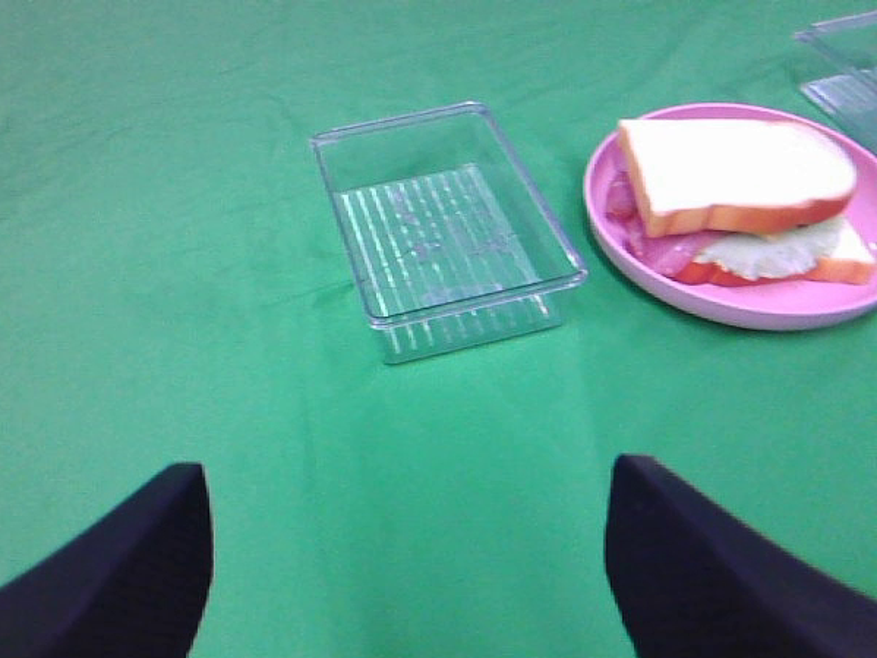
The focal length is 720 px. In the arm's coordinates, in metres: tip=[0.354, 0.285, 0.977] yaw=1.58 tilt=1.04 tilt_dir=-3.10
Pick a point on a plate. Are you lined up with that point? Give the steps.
Plate: pixel (784, 304)
Where the gripper would land if lowered vertically: below the image
Gap right in the image ≈ 0.228 m
Gap up in the image ≈ 0.238 m
Image right, in the arm's axes = (cos(yaw), sin(yaw)) = (cos(1.58), sin(1.58)) = (-0.009, 1.000)
Image up, in the arm's axes = (-sin(yaw), cos(yaw)) = (-1.000, -0.009)
Move = gap right × image right + gap up × image up = 0.228 × (-0.009, 1.000) + 0.238 × (-1.000, -0.009) = (-0.240, 0.226) m
New position = tip + move = (0.354, 0.285) + (-0.240, 0.226) = (0.114, 0.511) m
Distance to move = √((-0.240)² + 0.226²) = 0.330 m
Lined up (within 0.02 m)? 0.330 ≥ 0.02, so no
